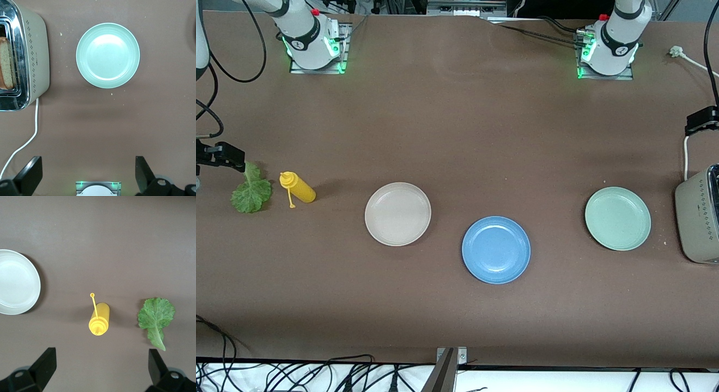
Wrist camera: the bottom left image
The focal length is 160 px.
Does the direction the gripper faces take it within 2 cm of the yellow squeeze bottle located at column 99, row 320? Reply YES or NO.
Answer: NO
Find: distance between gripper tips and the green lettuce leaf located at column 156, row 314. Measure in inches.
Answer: 14.5 in
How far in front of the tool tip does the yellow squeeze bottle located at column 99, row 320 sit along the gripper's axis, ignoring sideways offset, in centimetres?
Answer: 21.0 cm
